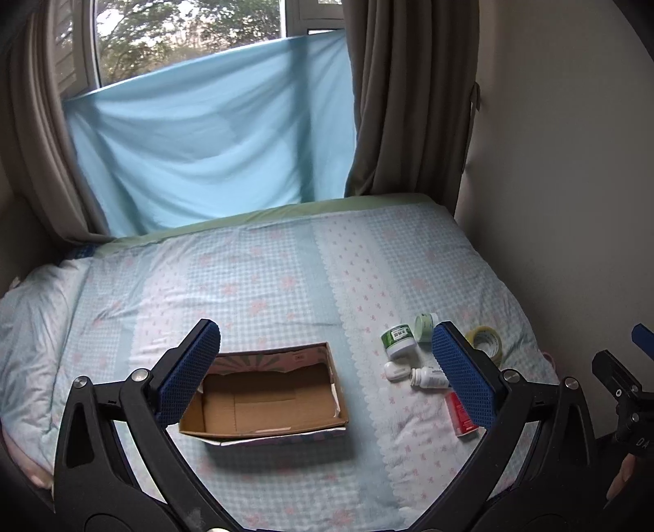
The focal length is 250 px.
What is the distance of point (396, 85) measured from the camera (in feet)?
2.174

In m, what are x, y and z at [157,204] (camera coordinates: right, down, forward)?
(-0.812, -0.221, 0.992)

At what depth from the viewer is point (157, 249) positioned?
782 millimetres

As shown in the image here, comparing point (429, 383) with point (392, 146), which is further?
point (392, 146)

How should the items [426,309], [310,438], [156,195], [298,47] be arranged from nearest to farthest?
[310,438], [426,309], [298,47], [156,195]

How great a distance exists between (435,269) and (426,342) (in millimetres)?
242

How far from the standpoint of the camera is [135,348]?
1.683 feet

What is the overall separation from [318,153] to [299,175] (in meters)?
0.132

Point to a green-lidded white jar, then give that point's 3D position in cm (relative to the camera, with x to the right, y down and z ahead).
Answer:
(399,340), at (15.3, 18.9, 49.4)

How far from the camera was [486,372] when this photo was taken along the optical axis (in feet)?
0.221

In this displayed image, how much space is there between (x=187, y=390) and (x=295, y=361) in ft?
1.446

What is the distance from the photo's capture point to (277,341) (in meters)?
0.561

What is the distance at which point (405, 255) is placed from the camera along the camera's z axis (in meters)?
0.744

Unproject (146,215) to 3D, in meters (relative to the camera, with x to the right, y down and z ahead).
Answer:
(-0.904, -0.178, 1.018)

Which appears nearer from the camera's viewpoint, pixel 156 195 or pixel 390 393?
pixel 390 393

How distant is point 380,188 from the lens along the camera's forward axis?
3.209 ft

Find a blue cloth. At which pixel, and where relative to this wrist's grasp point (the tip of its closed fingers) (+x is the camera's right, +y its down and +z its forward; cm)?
(213, 135), offset (-45.7, -49.8, 72.9)

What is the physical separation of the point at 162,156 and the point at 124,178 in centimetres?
24.9

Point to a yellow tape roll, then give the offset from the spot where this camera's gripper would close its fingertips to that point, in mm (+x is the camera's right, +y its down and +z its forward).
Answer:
(487,340), offset (412, 195, 390)

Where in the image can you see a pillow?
(33, 327)

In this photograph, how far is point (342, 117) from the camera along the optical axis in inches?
37.17
